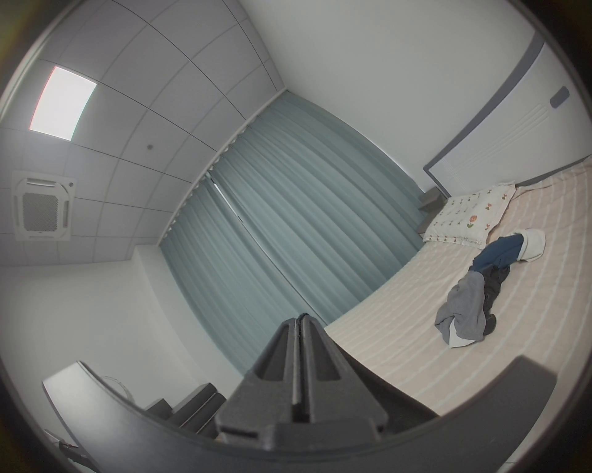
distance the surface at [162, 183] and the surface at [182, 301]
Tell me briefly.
Just about 5.8 feet.
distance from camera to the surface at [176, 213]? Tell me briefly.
It's about 7.3 feet away.
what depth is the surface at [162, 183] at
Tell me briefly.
Depth: 5.5 feet.
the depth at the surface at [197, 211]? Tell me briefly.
Its depth is about 6.9 feet.
